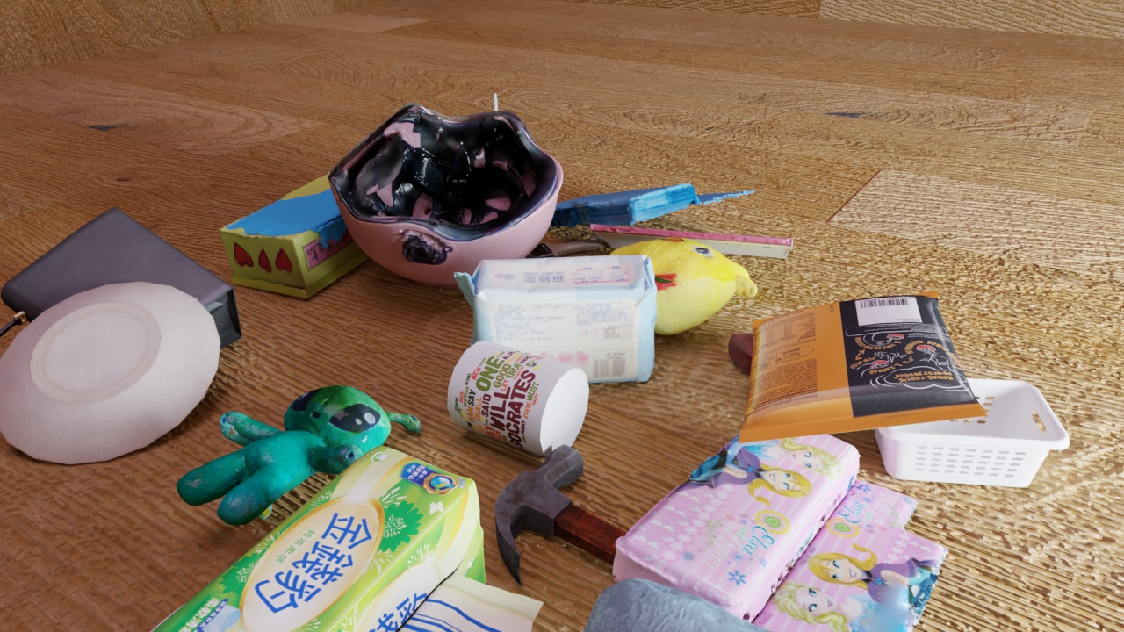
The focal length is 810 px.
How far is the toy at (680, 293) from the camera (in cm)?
82.5
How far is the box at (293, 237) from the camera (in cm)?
98.2
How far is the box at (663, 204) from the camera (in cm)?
98.7
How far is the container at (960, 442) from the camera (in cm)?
61.7
